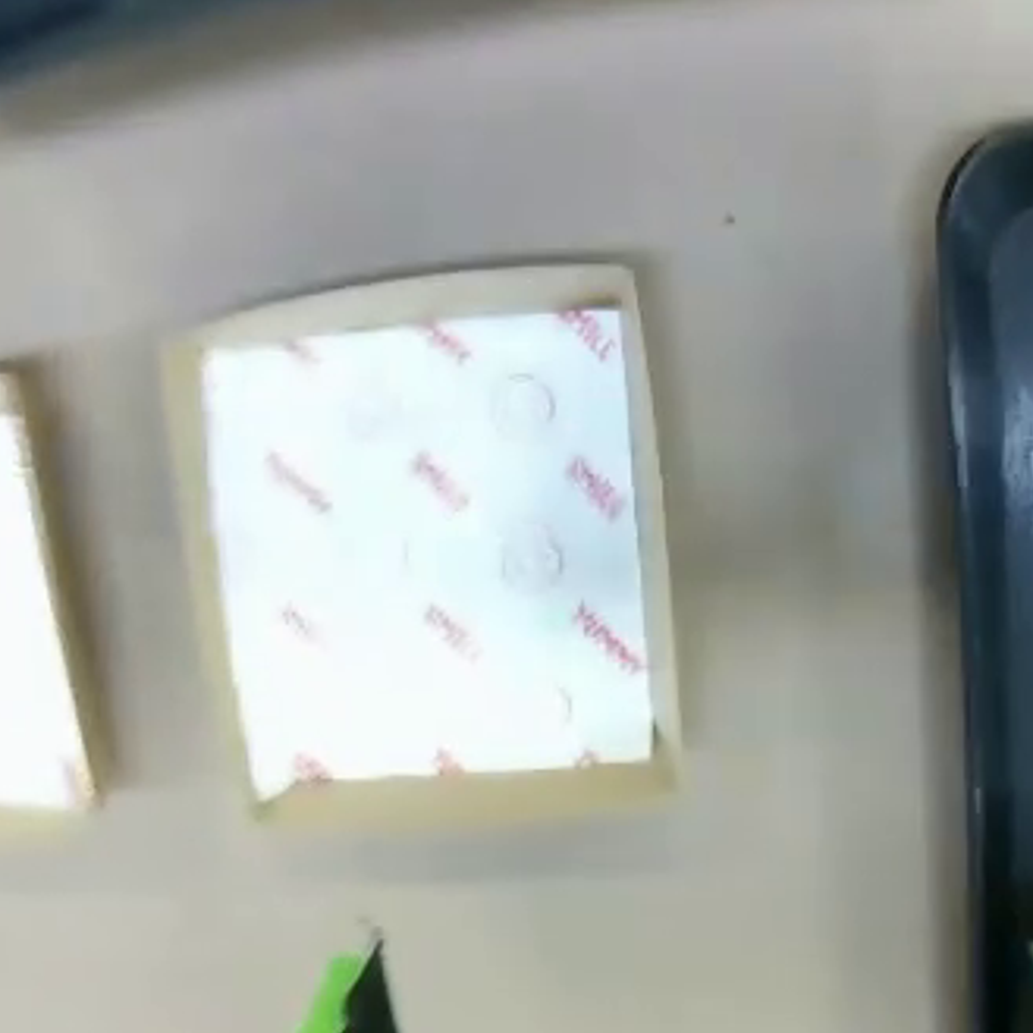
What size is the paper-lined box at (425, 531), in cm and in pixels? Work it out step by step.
Actual size ~ 16.1 cm
Opposite edges: (396, 280), (458, 817)
Size in the image = sqrt((458 - 396)**2 + (817 - 280)**2) = 541 px
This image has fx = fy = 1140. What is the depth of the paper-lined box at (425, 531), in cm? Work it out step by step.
Depth = focal length * actual size / size in the image = 1140 * 16.1 / 541 = 33.9 cm
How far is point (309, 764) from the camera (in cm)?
34.4
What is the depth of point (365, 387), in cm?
31.1
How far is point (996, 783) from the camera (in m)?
0.33
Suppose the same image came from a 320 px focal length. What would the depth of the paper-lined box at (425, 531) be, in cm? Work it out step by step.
Depth = focal length * actual size / size in the image = 320 * 16.1 / 541 = 9.5 cm
